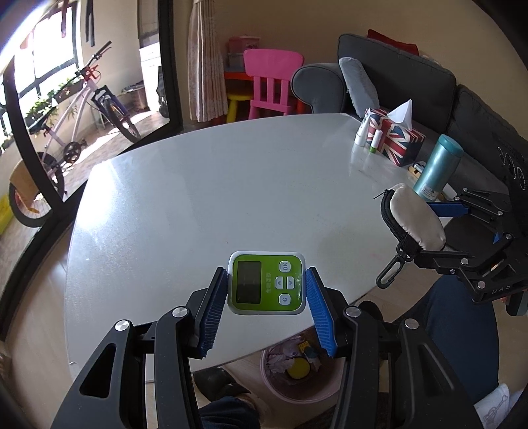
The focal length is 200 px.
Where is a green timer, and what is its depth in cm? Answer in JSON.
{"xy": [266, 282], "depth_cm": 11.6}
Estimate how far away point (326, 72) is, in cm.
60.0
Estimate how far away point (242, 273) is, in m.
0.118
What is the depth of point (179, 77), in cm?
108.9
